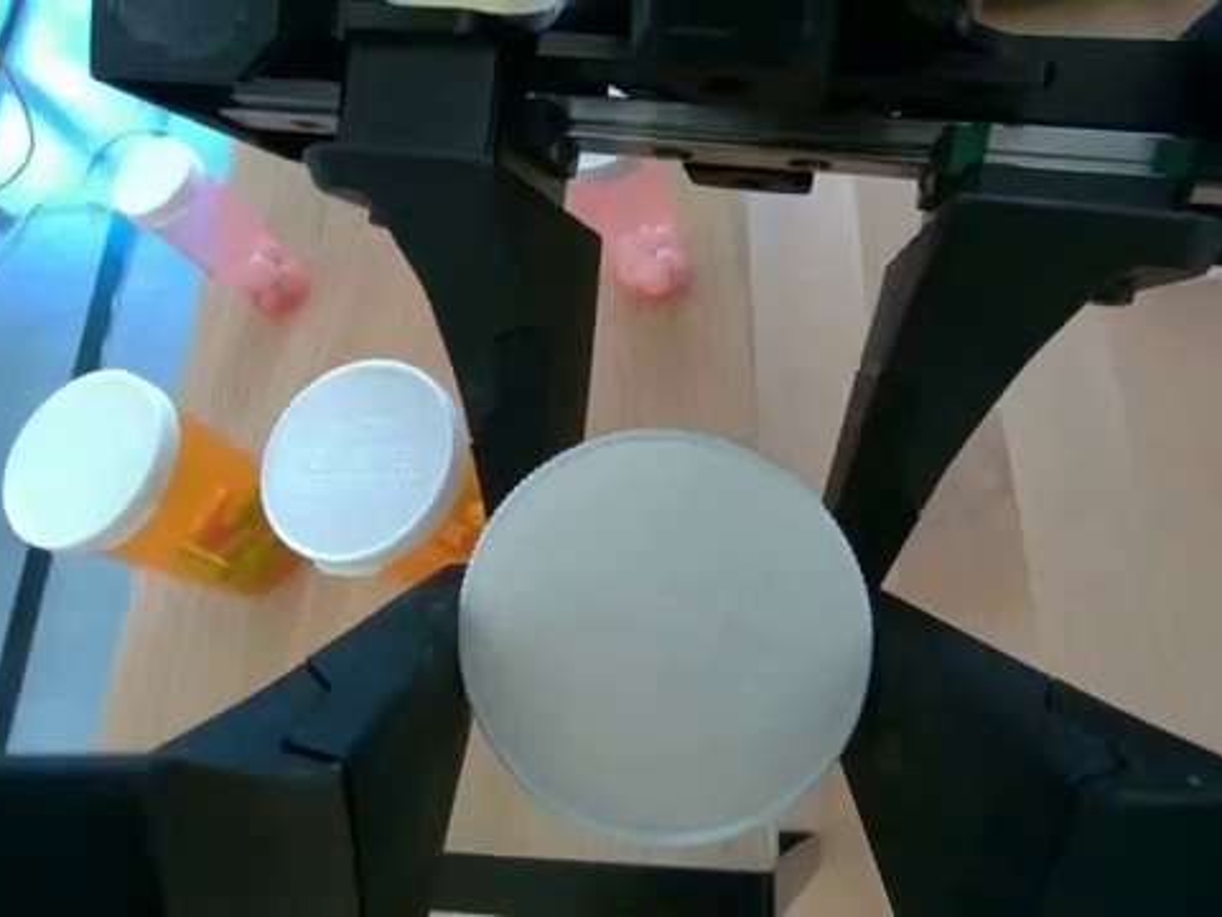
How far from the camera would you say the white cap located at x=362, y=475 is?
18.0 centimeters

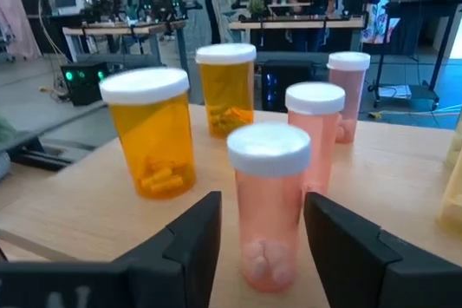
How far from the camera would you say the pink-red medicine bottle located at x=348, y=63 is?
18.6 centimeters

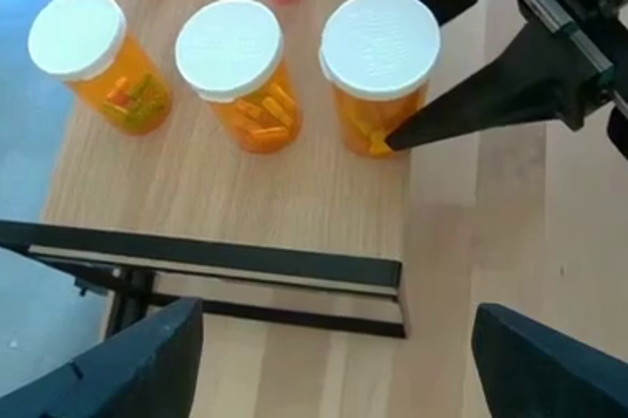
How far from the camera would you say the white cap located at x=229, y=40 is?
22.7 centimeters

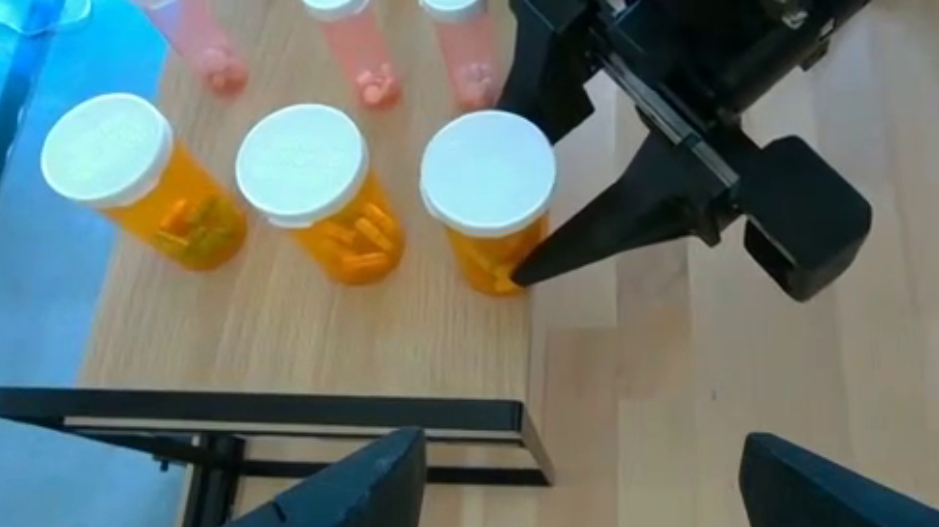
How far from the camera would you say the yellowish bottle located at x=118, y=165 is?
23.0 centimeters

